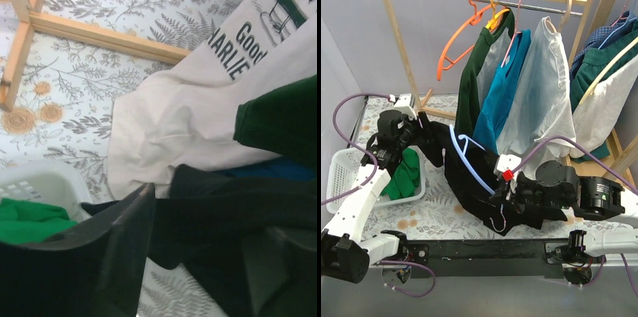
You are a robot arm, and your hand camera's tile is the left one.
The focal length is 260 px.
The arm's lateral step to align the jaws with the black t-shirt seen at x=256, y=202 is 2.7 cm to the right.
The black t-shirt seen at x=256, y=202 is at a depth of 11.1 cm.
